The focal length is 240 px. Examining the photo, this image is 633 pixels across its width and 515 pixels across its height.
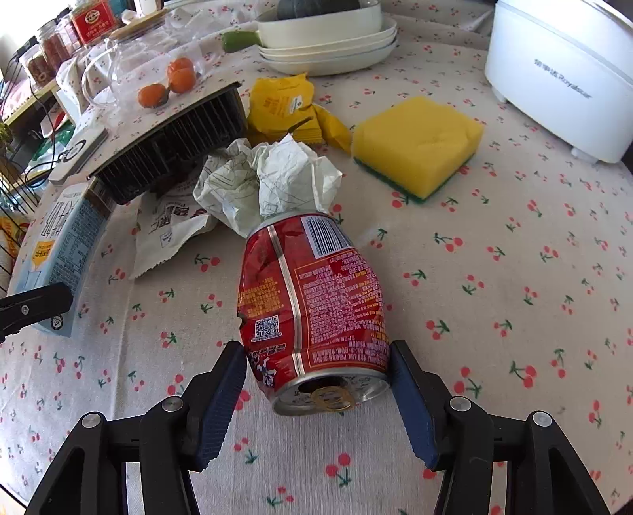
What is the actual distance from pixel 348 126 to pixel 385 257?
0.443 ft

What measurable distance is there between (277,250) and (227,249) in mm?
74

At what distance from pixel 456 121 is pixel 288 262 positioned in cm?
16.6

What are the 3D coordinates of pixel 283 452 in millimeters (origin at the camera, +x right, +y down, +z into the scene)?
(-14, 89, 106)

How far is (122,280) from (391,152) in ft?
0.668

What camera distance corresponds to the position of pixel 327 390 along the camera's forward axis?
8.8 cm

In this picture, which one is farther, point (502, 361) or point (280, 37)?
point (280, 37)

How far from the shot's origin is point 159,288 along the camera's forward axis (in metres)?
0.156

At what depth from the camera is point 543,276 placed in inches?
4.95

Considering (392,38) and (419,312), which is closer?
(419,312)

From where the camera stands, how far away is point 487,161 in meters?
0.182

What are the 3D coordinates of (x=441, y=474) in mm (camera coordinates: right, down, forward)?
(58, 94, 83)

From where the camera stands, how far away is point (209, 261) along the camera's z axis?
0.163 metres

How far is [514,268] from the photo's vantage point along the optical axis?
5.16 inches

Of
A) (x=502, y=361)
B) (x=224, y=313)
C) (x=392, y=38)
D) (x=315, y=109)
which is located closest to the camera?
(x=502, y=361)

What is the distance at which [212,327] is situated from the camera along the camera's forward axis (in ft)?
0.464

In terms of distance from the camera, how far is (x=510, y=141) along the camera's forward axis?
0.647 feet

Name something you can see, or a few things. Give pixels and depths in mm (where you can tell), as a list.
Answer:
- dented red drink can (313,285): 96 mm
- white snack wrapper (170,234): 151 mm
- crumpled paper ball (273,178): 116 mm
- yellow sponge (419,143): 147 mm
- black plastic tray (174,139): 127 mm
- white electric pot (562,75)
